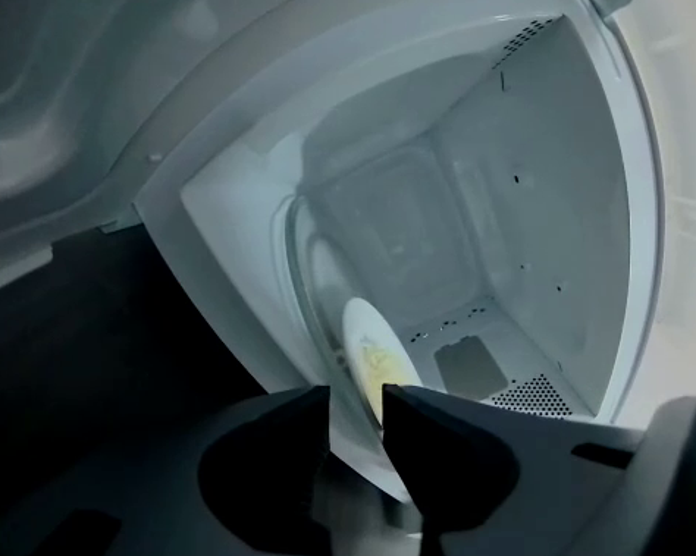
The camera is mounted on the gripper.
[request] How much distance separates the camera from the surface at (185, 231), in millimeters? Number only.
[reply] 99
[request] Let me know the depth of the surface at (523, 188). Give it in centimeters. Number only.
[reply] 16.6
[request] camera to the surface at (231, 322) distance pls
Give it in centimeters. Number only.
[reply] 11.2
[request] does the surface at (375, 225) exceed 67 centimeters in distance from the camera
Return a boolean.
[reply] false
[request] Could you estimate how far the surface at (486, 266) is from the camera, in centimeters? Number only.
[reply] 31.4
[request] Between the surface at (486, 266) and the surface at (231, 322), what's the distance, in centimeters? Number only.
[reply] 34.8
